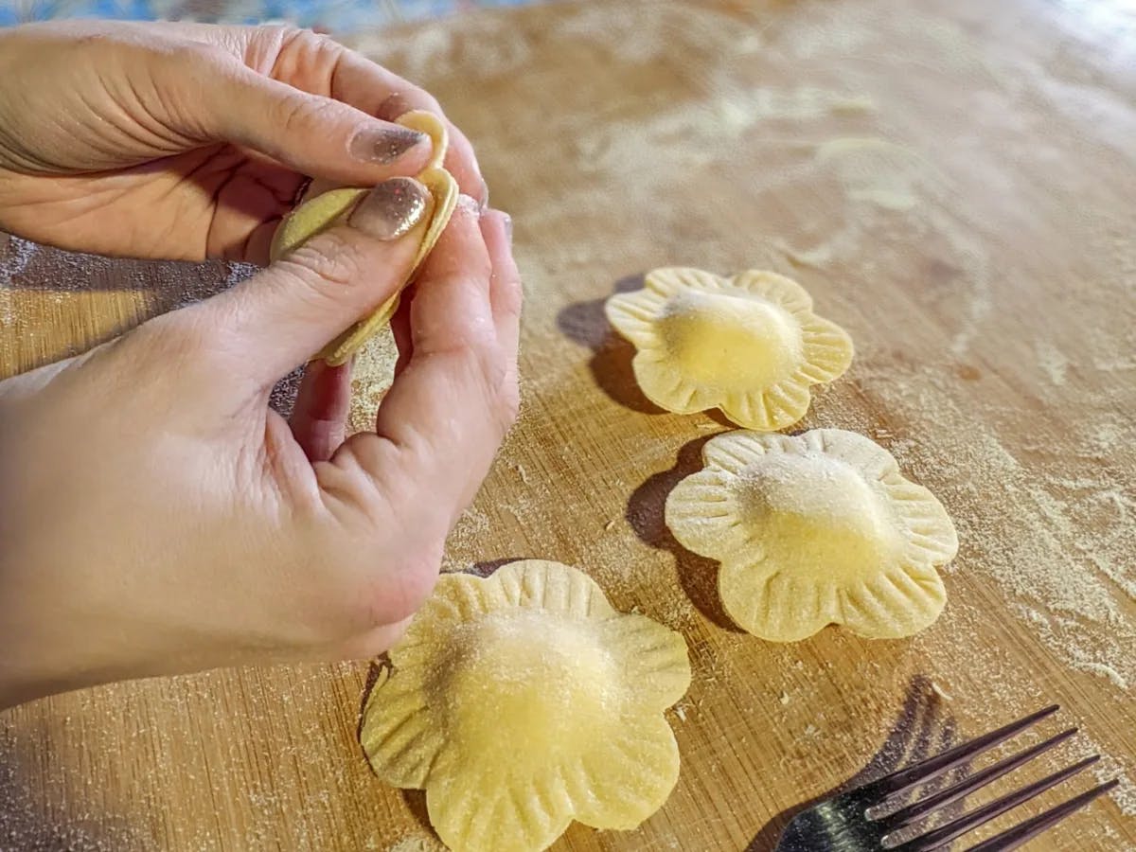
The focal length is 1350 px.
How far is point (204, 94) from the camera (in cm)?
31.0
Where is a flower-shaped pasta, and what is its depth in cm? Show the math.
Pixel: (816, 534)
Endpoints: (675, 488), (941, 579)
Size in pixels = √((941 - 675)² + (579 - 488)²) = 281 px
True size ≈ 6.8 cm
Distance from the camera = focal length × true size / size in pixels = 1350 × 6.8 / 281 = 32.7 cm
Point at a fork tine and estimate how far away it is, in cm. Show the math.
Pixel: (953, 756)
Endpoints: (874, 790), (1057, 709)
Size in pixels = √((1057 - 874)² + (790 - 709)²) = 200 px
True size ≈ 4.3 cm
Distance from the camera = focal length × true size / size in pixels = 1350 × 4.3 / 200 = 29.0 cm
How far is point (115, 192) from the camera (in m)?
0.366
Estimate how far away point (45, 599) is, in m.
0.248
